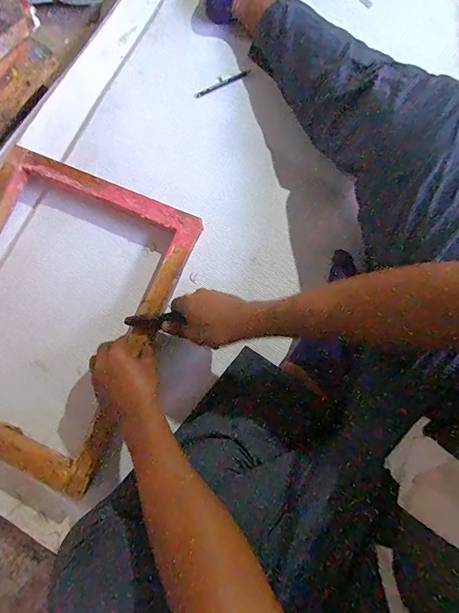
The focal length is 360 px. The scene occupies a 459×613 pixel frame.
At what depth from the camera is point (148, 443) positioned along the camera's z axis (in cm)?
44.8

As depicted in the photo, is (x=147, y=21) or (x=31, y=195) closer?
(x=31, y=195)

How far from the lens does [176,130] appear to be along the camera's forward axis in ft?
2.07

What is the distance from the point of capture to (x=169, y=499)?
412mm

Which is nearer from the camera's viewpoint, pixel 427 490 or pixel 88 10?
pixel 427 490

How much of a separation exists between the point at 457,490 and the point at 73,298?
1.779 feet

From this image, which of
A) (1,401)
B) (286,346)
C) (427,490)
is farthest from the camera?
(1,401)

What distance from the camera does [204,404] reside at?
1.506ft

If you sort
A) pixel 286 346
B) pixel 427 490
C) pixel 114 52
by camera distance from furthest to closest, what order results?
pixel 114 52 > pixel 286 346 > pixel 427 490

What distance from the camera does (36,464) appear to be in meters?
0.50

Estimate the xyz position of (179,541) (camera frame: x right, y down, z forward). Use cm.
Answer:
(-5.7, 24.1, 38.5)

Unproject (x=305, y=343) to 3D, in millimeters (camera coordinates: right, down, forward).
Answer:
(83, 41, 451)

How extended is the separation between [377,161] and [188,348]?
0.37 m

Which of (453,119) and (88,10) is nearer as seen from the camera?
(453,119)

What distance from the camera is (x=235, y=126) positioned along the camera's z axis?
24.45 inches

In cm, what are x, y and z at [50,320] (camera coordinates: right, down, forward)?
(-31.2, 2.3, 57.5)

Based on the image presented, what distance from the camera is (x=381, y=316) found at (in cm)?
41.7

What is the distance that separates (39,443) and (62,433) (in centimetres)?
3.6

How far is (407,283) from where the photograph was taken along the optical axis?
1.328ft

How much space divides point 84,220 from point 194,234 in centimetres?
20.0

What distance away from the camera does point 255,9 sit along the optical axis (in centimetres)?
61.9

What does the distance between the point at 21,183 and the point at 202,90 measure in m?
0.37

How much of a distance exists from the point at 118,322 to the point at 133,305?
3.8 cm
